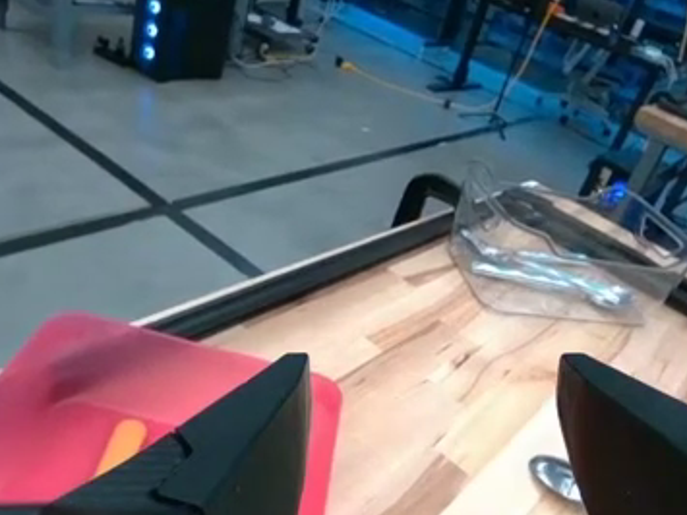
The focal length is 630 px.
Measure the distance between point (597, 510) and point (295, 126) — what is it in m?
3.335

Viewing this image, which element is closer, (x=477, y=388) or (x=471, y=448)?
(x=471, y=448)

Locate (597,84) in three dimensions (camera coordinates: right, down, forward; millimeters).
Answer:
(1897, -1293, 4606)

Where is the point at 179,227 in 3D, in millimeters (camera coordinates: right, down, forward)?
(-568, -103, 2215)

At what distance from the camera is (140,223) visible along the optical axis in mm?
2181

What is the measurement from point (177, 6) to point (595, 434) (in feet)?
11.295

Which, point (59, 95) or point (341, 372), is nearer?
point (341, 372)

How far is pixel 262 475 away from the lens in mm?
77

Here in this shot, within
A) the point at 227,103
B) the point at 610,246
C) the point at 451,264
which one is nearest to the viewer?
the point at 451,264

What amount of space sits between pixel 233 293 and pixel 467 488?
9.94 inches

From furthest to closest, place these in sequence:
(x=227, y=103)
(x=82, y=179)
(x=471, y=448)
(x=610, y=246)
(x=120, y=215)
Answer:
(x=227, y=103), (x=82, y=179), (x=120, y=215), (x=610, y=246), (x=471, y=448)

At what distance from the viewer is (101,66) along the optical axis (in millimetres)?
3345

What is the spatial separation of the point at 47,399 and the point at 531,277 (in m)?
0.522

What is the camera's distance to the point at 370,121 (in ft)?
12.131

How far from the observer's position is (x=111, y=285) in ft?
6.091

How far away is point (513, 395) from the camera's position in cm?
54.7

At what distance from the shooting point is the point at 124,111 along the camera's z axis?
2.950m

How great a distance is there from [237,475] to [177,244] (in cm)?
212.0

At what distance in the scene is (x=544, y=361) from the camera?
60.7cm

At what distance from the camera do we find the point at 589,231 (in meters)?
0.884

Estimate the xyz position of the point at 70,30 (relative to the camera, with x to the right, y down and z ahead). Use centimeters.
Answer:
(-135.6, -113.2, 321.5)

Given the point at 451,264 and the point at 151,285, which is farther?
the point at 151,285

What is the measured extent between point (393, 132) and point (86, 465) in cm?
340.0
